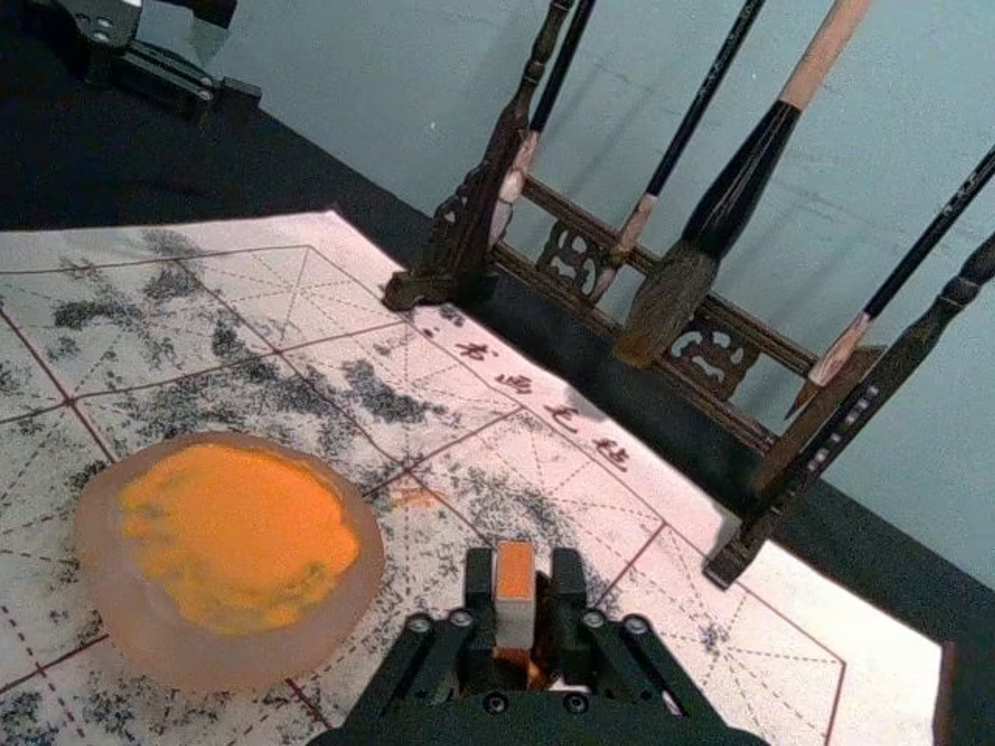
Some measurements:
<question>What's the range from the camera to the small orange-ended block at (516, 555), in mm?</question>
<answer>151 millimeters</answer>
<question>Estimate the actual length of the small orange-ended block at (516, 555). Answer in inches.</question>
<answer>1.0 inches</answer>
